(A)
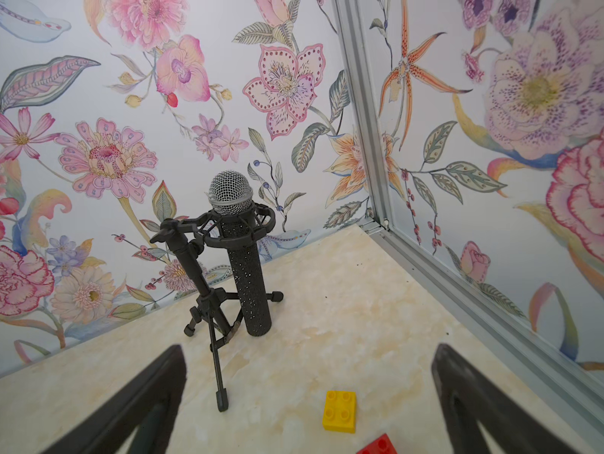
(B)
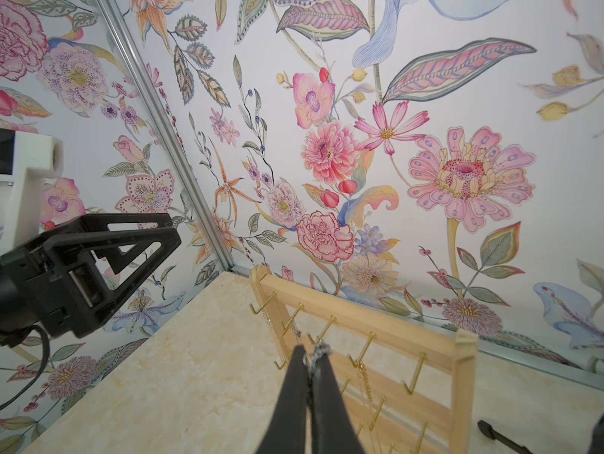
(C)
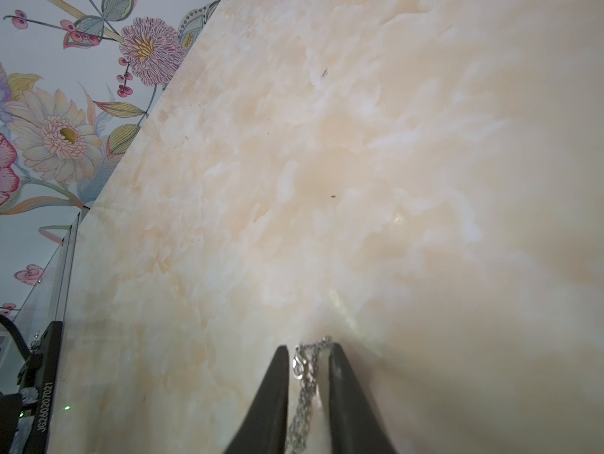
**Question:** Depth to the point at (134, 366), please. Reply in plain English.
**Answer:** I'd say 18.8 cm.

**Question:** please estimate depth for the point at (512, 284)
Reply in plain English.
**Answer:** 7.4 cm, roughly.

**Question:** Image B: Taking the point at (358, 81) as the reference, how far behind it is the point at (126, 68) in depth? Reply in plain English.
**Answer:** Around 28.4 cm, I think.

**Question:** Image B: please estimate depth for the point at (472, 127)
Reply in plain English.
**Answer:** I'd say 31.3 cm.

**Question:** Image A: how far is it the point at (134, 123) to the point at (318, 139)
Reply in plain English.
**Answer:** 34.1 cm or so.

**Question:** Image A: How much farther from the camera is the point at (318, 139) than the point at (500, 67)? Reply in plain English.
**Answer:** Looks like 28.1 cm.

